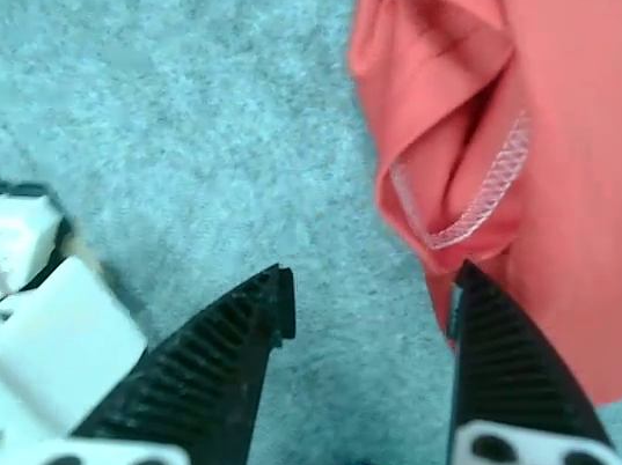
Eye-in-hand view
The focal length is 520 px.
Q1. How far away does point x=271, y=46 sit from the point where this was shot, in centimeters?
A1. Roughly 15 centimeters.

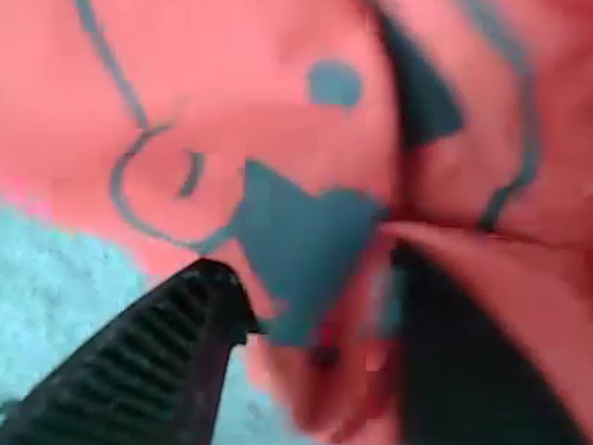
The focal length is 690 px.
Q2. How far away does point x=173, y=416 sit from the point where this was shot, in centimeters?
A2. Roughly 9 centimeters.

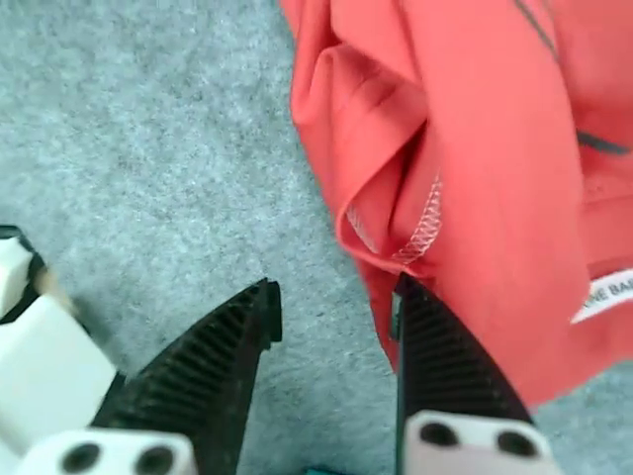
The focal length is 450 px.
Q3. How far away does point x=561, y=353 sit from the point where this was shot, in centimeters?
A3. Roughly 15 centimeters.

